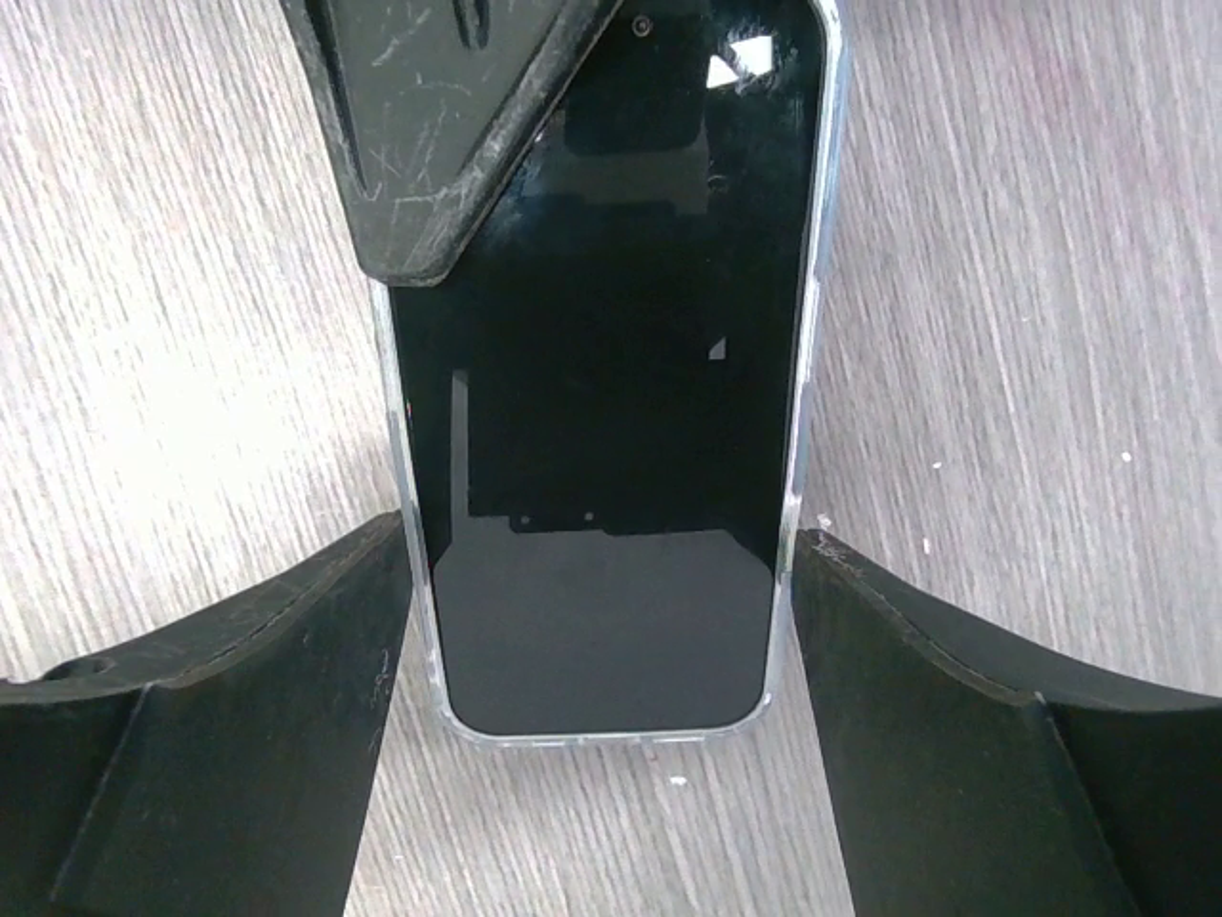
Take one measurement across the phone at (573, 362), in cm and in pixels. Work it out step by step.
Physical size ≈ 7.3 cm
Edge pixels: (393, 345), (805, 386)
Size in pixels = √((805 - 393)² + (386 - 345)²) = 414 px
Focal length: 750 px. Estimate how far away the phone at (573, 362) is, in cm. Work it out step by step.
Depth = focal length · physical size / size in pixels = 750 · 7.3 / 414 = 13.2 cm
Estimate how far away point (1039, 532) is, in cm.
20.4
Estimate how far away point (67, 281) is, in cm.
16.3
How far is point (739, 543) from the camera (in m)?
0.141
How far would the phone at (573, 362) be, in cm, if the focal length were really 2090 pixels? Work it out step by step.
Depth = focal length · physical size / size in pixels = 2090 · 7.3 / 414 = 36.9 cm
